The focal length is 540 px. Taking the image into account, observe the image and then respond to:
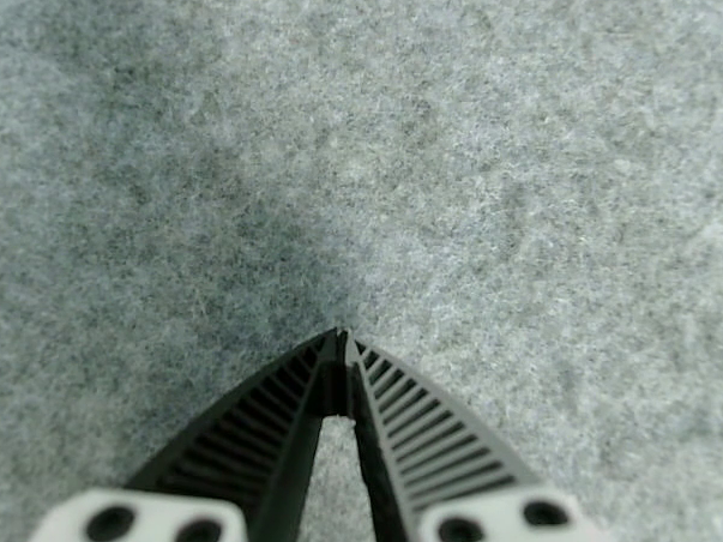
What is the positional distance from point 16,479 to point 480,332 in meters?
0.114

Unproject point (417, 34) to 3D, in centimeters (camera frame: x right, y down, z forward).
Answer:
(1.5, -6.1, 14.1)

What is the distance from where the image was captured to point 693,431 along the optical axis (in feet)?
0.470

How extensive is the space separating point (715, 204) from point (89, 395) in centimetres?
16.6

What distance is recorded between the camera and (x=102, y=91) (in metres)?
0.131

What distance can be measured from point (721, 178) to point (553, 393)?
7.5cm

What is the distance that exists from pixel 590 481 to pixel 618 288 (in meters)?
0.050

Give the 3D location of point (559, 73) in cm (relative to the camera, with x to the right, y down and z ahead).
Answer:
(5.2, -5.2, 14.5)

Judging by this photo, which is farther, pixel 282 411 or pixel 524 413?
pixel 524 413

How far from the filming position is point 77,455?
4.98 inches

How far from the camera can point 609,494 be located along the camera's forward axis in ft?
0.461

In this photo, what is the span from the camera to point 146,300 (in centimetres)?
13.0

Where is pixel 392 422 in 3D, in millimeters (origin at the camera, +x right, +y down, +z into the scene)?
(5, 27, 96)

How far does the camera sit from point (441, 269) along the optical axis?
139 millimetres

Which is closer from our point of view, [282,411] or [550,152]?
[282,411]

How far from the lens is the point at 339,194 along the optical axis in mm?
137

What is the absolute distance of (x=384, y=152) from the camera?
13.9 centimetres

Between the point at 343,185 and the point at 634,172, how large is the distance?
7.8 cm

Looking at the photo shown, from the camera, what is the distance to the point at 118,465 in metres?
0.127

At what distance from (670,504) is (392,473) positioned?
9.9 cm
